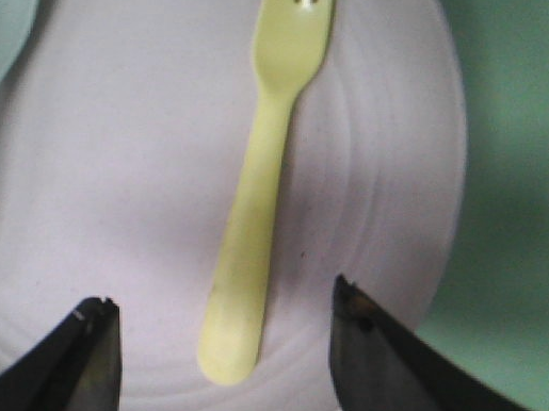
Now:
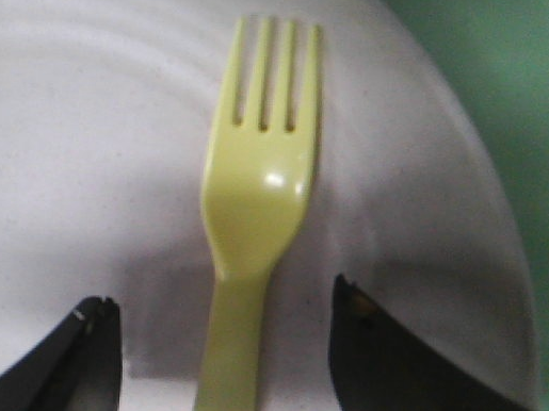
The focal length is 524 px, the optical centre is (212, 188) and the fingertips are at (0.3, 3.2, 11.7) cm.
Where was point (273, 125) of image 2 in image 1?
out of view
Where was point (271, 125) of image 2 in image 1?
out of view
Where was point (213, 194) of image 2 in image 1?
[260, 43]
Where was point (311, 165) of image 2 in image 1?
[327, 26]
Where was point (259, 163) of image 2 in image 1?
[292, 21]
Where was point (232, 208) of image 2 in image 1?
[273, 53]
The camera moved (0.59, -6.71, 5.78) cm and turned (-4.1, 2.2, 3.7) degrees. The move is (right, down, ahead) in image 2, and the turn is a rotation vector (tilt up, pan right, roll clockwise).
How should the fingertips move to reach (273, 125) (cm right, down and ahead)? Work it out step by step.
Match in image 1: out of view, so can't triangulate
Depth ≈ 12.1 cm
Right of the camera = (x - centre x) * depth / focal length = (273 - 212) * 12.1 / 524 = 1.4 cm
Down from the camera = (y - centre y) * depth / focal length = (125 - 188) * 12.1 / 524 = -1.5 cm
From the fingertips = (right, down, depth) - fingertips = (1.4, -1.5, 12.1) - (0.3, 3.2, 11.7) = (1.1, -4.7, 0.4) cm
Between the fingers? no
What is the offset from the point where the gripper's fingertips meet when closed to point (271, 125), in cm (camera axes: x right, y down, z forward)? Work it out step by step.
Match in image 1: out of view, so can't triangulate
Depth ≈ 12.1 cm
Right of the camera = (x - centre x) * depth / focal length = (271 - 212) * 12.1 / 524 = 1.4 cm
Down from the camera = (y - centre y) * depth / focal length = (125 - 188) * 12.1 / 524 = -1.5 cm
From the fingertips = (right, down, depth) - fingertips = (1.4, -1.5, 12.1) - (0.3, 3.2, 11.7) = (1.1, -4.7, 0.4) cm
Between the fingers? no
